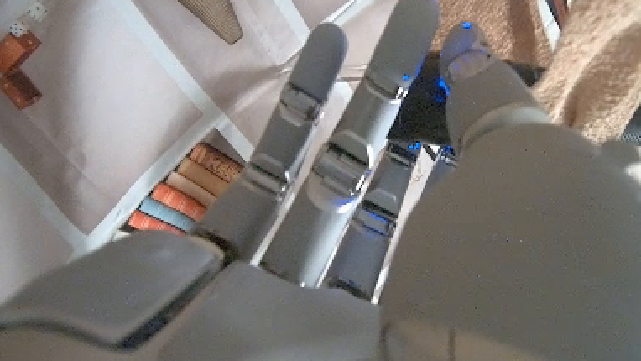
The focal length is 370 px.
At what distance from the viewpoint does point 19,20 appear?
0.426m

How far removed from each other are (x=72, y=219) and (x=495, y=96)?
0.463 metres

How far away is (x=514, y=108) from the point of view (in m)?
0.080

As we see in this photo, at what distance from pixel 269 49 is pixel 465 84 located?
432 mm

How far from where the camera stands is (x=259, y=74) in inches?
19.28

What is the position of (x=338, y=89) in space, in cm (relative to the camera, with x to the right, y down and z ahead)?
(2.7, -11.2, 51.1)

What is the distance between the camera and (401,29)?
0.115 meters

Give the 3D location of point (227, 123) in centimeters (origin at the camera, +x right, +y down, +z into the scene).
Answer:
(-10.8, -6.2, 47.3)

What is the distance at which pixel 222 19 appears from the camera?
0.477m

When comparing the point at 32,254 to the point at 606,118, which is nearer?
the point at 606,118

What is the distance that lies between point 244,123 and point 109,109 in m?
0.137

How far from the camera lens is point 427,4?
115mm

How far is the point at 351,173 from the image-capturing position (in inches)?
4.41

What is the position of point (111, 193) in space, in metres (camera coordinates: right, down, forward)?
(-0.224, 0.015, 0.445)

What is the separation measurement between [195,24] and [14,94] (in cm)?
18.9

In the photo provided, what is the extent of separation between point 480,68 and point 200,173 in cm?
41.9

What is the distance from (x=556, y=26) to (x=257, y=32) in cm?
48.2

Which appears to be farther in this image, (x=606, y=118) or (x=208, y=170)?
(x=208, y=170)

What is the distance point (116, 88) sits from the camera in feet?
1.461

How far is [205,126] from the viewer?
0.475 metres
